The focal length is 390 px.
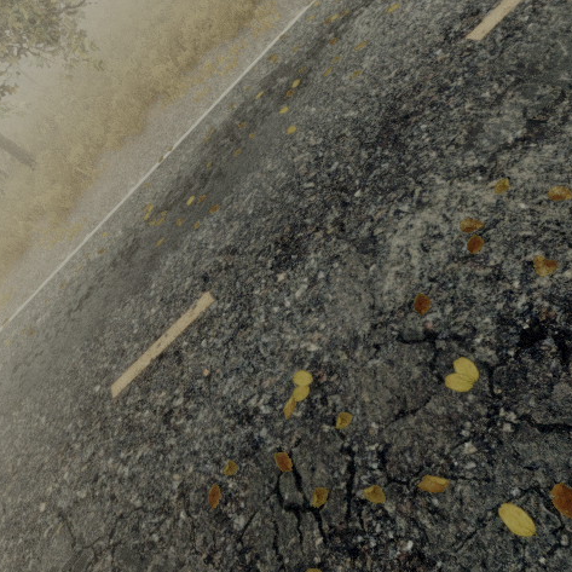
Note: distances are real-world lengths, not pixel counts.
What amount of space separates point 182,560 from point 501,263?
3036 mm

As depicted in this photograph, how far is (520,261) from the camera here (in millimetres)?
2579

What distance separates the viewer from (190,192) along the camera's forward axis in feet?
17.1

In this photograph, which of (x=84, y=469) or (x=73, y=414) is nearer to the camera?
(x=84, y=469)

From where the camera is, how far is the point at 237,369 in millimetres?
3332

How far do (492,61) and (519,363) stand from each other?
2.66 metres

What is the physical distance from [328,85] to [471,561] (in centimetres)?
457

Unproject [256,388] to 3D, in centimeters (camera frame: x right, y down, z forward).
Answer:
(-24, 82, 314)

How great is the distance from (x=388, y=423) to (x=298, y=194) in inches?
92.6

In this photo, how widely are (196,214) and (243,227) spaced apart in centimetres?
98

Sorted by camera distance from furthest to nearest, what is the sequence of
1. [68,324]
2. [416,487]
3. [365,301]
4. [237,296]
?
[68,324] > [237,296] > [365,301] > [416,487]

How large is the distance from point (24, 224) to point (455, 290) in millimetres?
10080

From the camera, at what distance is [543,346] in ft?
7.64

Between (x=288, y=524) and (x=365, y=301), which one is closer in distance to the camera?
(x=288, y=524)

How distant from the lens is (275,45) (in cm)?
611

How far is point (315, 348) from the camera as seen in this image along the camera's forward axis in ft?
9.96

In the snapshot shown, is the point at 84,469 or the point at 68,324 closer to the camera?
the point at 84,469

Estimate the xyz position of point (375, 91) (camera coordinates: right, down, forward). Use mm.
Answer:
(928, -2050, 4060)

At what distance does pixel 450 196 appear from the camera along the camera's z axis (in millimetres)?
3032

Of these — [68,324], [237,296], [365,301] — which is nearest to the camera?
[365,301]

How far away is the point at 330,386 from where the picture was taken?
9.33ft

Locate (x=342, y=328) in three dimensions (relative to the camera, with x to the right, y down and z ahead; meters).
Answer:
(0.42, 0.32, 2.99)

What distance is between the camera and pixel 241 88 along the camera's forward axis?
6.00 meters
